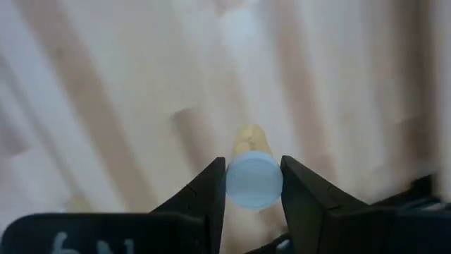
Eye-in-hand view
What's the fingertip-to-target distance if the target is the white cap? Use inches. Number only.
0.6
